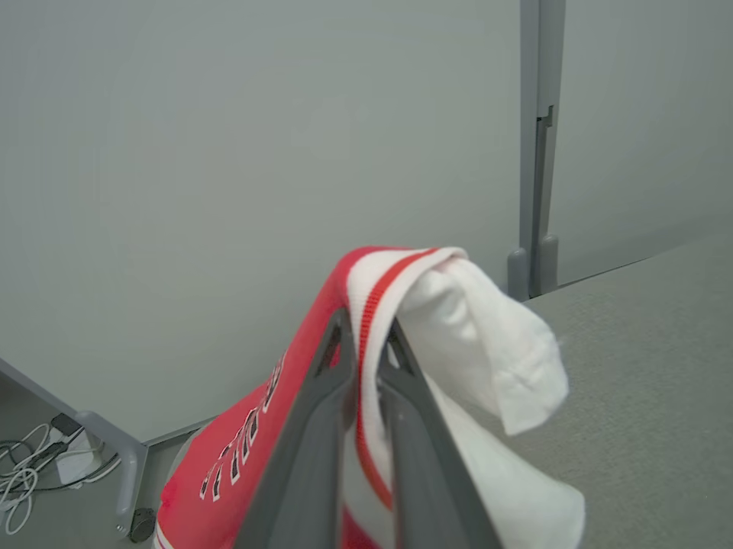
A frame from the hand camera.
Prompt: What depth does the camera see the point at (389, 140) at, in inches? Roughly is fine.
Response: 18 inches

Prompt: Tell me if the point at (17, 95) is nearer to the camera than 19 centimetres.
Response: no

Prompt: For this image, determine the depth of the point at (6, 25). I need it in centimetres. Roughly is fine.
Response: 31 centimetres

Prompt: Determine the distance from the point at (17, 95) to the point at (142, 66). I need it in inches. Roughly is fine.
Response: 5 inches

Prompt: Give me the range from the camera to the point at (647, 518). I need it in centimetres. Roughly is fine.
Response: 28 centimetres

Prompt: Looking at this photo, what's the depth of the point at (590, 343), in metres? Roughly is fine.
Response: 0.42 metres

